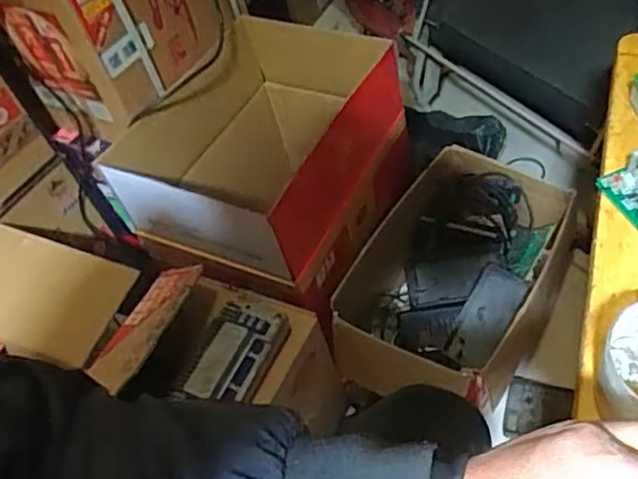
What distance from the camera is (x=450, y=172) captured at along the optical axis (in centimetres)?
104.0

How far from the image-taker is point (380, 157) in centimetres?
96.3

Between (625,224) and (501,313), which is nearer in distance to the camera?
(625,224)

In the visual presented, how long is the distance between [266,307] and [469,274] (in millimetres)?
351

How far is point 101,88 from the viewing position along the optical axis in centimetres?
91.9

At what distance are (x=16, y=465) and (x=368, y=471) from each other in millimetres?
161

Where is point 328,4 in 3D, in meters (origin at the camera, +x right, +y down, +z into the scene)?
(0.033, -0.646, 1.702)

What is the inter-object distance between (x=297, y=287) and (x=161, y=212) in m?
0.21

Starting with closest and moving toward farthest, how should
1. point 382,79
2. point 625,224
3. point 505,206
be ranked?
1. point 625,224
2. point 382,79
3. point 505,206

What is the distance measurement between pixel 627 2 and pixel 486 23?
29.5 centimetres

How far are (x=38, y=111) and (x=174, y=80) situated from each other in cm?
22.8

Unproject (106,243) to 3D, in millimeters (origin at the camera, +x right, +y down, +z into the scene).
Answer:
(-356, 4, 1144)

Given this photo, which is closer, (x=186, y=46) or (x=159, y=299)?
(x=159, y=299)

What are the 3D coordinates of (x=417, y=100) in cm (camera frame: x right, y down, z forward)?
(22.7, -31.4, 137.5)

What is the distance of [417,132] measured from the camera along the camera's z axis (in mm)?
1320

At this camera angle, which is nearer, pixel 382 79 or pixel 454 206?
pixel 382 79

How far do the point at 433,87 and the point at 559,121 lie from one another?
38.2 cm

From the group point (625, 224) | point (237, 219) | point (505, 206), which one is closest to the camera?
point (625, 224)

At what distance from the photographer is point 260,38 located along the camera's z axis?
1011mm

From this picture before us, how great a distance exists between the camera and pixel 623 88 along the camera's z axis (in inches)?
23.42

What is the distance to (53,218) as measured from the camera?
1078 millimetres

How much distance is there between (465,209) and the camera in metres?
1.02

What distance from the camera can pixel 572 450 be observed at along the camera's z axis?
0.28 metres
